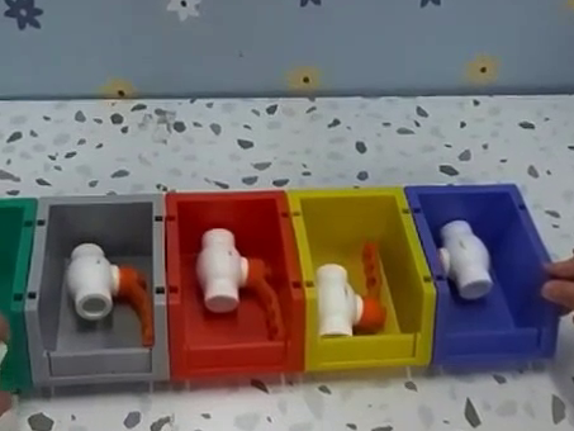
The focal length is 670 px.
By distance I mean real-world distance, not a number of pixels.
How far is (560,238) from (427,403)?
253mm

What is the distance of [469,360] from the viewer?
0.58 meters

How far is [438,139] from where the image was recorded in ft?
2.56

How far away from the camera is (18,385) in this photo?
509 millimetres

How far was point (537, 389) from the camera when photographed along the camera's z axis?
563 mm

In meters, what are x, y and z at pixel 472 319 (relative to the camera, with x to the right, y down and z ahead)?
(0.168, 0.095, 0.607)

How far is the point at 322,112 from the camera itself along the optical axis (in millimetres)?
792

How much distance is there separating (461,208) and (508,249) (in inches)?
2.28

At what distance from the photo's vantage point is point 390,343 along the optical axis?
54.0 centimetres

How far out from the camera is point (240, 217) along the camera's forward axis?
610 mm

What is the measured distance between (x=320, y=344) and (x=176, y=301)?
121 millimetres

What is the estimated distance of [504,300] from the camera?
0.62 metres

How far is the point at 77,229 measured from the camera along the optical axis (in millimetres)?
589

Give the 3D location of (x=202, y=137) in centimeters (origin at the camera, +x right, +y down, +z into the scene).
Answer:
(-9.4, -8.4, 74.4)

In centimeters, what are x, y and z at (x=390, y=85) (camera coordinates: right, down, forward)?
(12.2, -15.2, 82.0)
